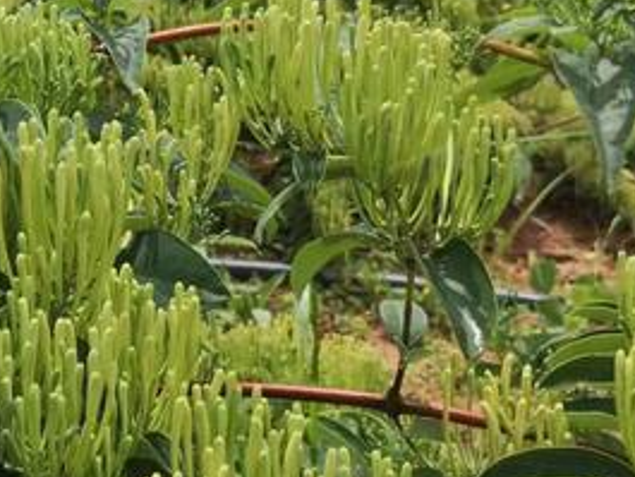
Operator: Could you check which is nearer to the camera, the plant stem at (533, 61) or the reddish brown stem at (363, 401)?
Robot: Of the reddish brown stem at (363, 401) and the plant stem at (533, 61), the one nearer the lens is the reddish brown stem.
